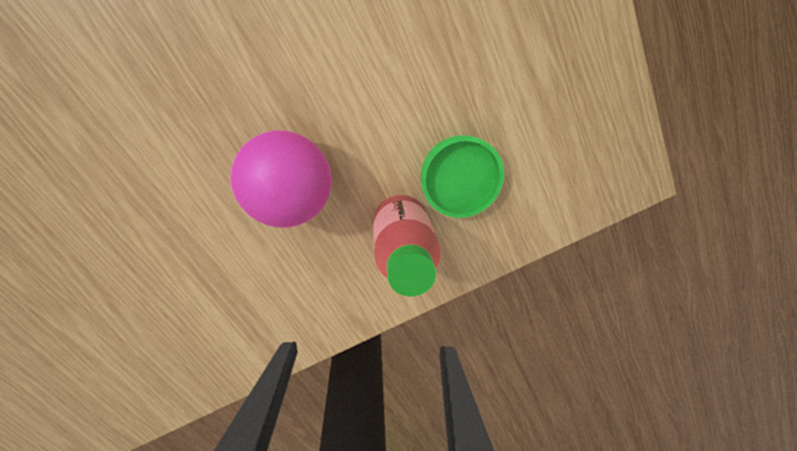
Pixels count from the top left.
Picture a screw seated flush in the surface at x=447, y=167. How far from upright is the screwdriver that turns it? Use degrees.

0°

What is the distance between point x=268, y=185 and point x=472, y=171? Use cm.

15.6 cm

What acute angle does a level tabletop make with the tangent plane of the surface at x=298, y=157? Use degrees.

51°

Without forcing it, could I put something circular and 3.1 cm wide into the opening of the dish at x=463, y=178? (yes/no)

yes

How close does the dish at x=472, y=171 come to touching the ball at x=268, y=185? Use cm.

6.8 cm

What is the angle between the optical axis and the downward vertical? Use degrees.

22°

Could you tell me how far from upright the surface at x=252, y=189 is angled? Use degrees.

68°

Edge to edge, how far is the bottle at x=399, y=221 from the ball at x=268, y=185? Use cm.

4.0 cm

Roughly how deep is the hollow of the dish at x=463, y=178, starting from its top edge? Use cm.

1.0 cm

